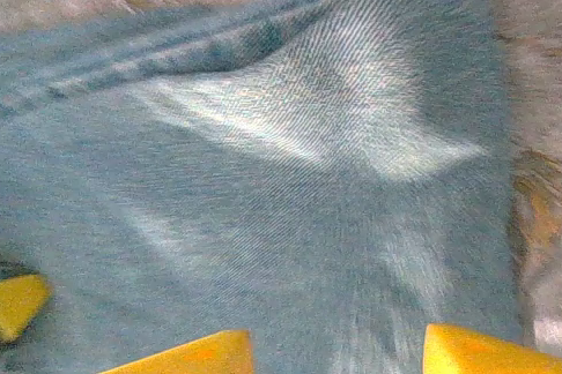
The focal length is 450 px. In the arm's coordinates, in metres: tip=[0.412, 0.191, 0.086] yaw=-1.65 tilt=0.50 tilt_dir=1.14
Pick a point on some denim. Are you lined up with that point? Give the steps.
Denim: at (279, 166)
Going straight down, the gripper lands at: (433, 226)
Offset right in the image ~ -0.062 m
Offset up in the image ~ 0.016 m
Image right, in the arm's axes = (cos(yaw), sin(yaw)) = (cos(-1.65), sin(-1.65)) = (-0.079, -0.997)
Image up, in the arm's axes = (-sin(yaw), cos(yaw)) = (0.997, -0.079)
Move = offset right * image right + offset up * image up = -0.062 * (-0.079, -0.997) + 0.016 * (0.997, -0.079) = (0.021, 0.061) m
Goal = tip + move = (0.412, 0.191) + (0.021, 0.061) = (0.433, 0.252) m
Length of the move = sqrt(0.021**2 + 0.061**2) = 0.065 m
Lined up (within 0.02 m)? 0.065 >= 0.02, so no
